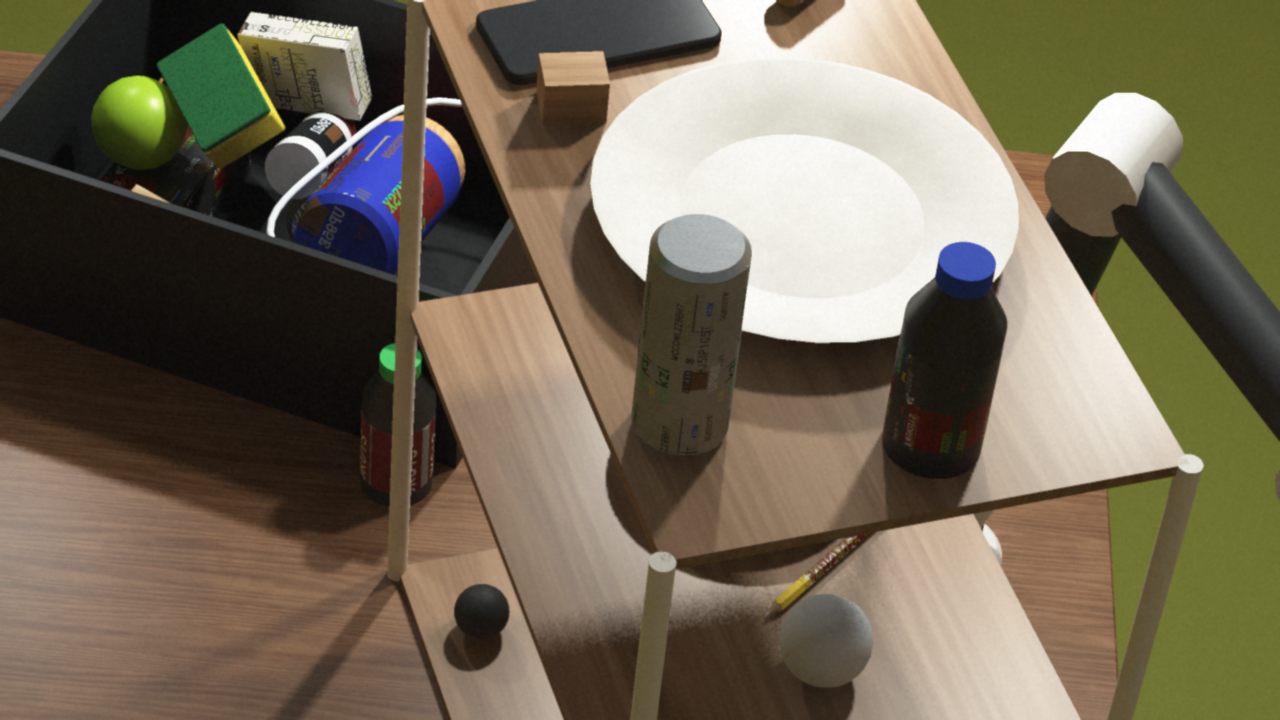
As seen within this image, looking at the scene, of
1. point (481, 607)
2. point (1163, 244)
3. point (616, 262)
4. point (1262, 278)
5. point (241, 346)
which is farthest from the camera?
point (1262, 278)

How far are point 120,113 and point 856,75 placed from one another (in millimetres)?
773

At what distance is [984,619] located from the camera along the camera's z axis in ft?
6.767

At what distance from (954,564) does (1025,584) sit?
14.72 inches

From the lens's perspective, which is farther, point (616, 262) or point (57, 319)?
point (57, 319)

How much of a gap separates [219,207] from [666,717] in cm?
84.0

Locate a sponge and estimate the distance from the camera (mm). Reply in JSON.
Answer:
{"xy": [220, 96], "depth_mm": 2542}

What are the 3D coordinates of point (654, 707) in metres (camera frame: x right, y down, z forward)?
(0.008, 0.188, 1.793)

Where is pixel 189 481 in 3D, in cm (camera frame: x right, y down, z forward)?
(-33.6, 9.1, 246.6)

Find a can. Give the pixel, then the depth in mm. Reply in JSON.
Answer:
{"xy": [690, 333], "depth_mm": 1707}

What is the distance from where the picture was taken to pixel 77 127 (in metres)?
2.626

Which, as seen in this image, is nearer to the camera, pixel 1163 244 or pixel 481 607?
pixel 1163 244

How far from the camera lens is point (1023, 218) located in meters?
1.937

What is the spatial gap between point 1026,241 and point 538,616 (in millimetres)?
383

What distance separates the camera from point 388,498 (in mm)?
2456

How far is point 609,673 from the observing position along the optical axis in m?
2.007

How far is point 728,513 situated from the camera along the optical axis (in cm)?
174.8

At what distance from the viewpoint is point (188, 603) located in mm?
2380

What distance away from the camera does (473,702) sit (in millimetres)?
2324
